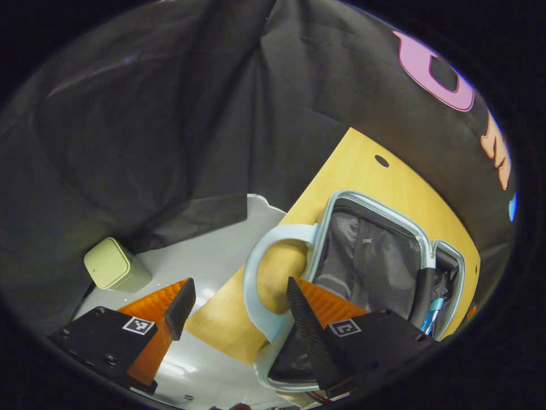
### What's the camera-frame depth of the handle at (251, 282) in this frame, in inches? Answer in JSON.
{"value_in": 6.0}

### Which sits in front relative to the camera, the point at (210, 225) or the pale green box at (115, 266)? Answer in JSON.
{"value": "pale green box at (115, 266)"}

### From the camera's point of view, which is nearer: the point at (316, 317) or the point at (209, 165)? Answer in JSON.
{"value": "point at (316, 317)"}

